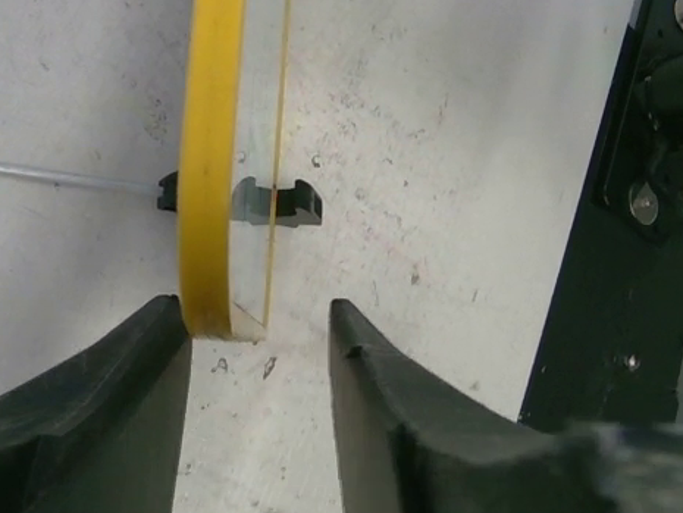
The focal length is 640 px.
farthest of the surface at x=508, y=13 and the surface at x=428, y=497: the surface at x=508, y=13
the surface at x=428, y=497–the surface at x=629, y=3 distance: 50.5 cm
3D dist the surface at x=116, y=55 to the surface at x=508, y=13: 24.9 cm
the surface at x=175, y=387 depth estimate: 12.7 cm
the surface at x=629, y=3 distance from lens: 46.9 cm
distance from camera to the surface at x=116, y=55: 26.5 cm
